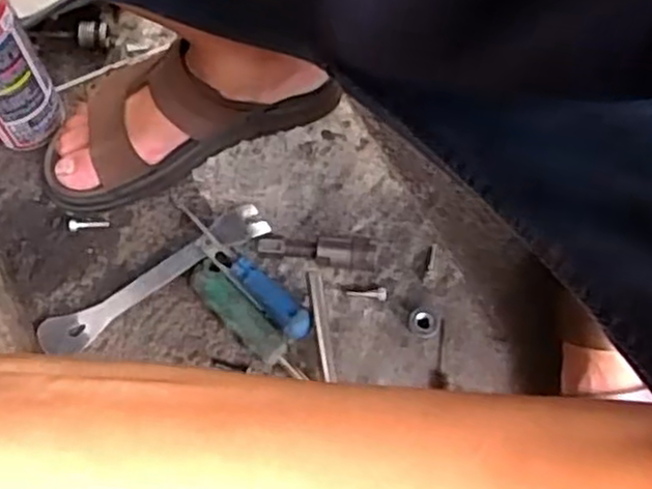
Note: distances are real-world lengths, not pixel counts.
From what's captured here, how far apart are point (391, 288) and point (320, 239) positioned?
2.68 inches

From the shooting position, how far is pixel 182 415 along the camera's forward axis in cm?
16.0

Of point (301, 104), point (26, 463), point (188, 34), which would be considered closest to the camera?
point (26, 463)

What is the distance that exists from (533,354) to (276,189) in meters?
0.243

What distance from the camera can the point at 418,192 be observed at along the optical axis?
639mm

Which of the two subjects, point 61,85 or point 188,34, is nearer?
point 188,34

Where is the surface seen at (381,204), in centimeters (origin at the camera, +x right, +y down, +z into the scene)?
(4.6, -3.3, 62.9)

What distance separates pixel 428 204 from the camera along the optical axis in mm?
635

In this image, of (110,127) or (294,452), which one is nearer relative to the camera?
(294,452)

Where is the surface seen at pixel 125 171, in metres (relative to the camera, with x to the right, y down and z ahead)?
(-0.160, -0.058, 0.604)

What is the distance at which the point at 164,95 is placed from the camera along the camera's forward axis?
0.579 m

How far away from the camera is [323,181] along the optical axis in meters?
0.641

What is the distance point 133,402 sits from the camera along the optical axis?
0.532 feet

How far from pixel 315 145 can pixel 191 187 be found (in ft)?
0.365

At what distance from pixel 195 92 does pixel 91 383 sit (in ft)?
1.441

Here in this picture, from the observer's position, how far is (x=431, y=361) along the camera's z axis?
579 millimetres

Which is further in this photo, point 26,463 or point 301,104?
point 301,104

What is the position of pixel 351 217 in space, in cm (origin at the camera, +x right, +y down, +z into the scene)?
(2.1, -2.2, 62.6)

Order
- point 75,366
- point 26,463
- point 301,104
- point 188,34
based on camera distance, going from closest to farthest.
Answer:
1. point 26,463
2. point 75,366
3. point 188,34
4. point 301,104

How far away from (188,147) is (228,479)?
490 millimetres

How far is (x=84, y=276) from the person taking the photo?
1.982 ft

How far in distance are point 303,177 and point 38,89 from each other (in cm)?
22.2

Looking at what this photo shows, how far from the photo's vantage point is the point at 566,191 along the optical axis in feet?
1.045
